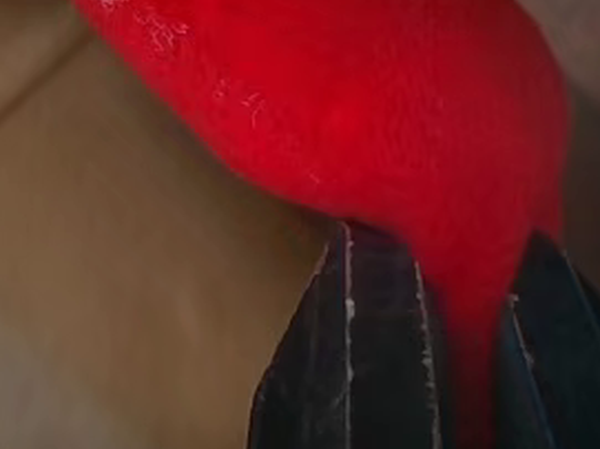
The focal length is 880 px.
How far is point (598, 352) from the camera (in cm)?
7.1
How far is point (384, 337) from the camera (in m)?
0.071
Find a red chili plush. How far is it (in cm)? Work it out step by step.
Pixel: (350, 65)
Endpoints: (256, 185), (511, 1)
Apparent size = √((511 - 256)² + (185 - 1)²) = 314 px
Physical size ≈ 3.4 cm
Distance from the camera = focal length × physical size / apparent size = 880 × 3.4 / 314 = 9.5 cm
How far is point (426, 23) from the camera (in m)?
0.090
